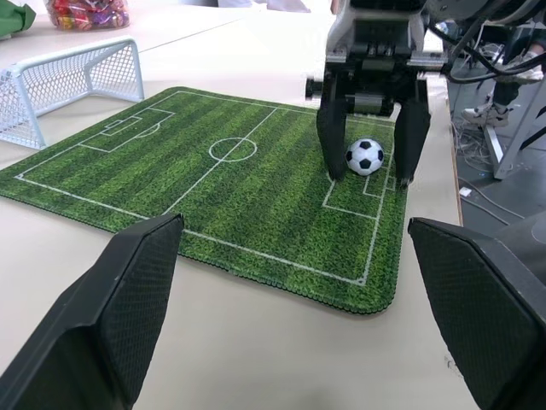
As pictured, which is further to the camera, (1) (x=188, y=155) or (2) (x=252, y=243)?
(1) (x=188, y=155)

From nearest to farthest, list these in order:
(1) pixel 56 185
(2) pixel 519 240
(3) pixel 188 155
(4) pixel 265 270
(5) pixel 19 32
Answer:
(4) pixel 265 270, (1) pixel 56 185, (3) pixel 188 155, (2) pixel 519 240, (5) pixel 19 32

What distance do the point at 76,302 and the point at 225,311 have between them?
8.3 cm

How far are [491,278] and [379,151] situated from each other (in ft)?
0.52

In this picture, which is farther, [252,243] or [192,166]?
[192,166]

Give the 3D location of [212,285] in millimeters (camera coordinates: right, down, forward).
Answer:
(-26, 35, 148)

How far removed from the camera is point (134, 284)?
0.07 meters

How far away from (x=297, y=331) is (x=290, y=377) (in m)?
0.02

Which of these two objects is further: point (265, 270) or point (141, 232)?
point (265, 270)

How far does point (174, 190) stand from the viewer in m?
0.20

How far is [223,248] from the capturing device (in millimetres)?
163

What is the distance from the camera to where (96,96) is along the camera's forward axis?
32.8cm

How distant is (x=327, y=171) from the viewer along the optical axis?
223 millimetres

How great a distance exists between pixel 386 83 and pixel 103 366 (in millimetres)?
215

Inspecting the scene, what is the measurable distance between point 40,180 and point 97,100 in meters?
0.14

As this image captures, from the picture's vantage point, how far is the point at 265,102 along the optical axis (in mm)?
320

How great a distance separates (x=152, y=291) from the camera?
0.258 ft

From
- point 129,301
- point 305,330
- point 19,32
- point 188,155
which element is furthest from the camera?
point 19,32

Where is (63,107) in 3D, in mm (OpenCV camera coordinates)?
(-191, -91, 304)

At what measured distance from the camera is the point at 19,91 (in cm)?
21.2

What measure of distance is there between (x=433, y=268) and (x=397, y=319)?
0.06 meters

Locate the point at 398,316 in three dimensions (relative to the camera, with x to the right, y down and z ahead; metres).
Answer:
(0.052, 0.045, 0.137)

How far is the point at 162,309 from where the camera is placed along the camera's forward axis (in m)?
0.09
